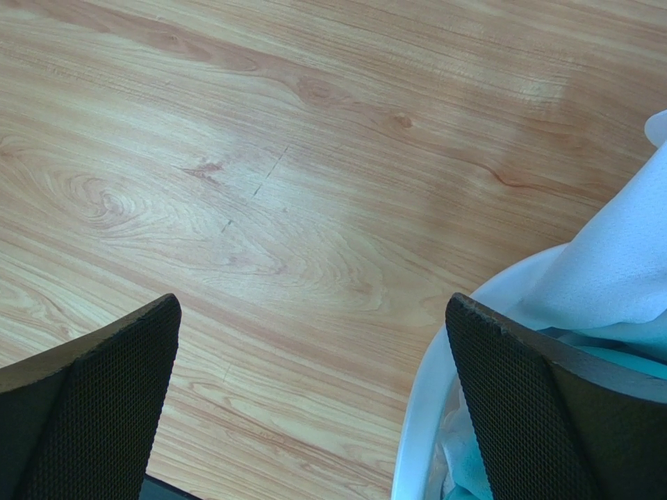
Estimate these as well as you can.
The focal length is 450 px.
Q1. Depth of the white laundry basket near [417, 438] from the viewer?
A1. The white laundry basket near [417, 438] sits about 6.4 inches away.

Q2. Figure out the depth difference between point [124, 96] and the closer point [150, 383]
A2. Around 5.1 inches, I think.

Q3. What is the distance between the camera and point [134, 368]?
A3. It's roughly 4.3 inches from the lens.

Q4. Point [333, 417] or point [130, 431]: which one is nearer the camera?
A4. It looks like point [130, 431] is nearer.

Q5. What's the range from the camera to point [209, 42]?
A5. Around 9.4 inches.

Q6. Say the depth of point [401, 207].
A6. About 9.3 inches from the camera.

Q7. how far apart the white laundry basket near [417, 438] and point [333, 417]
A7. Looks like 4.2 inches.

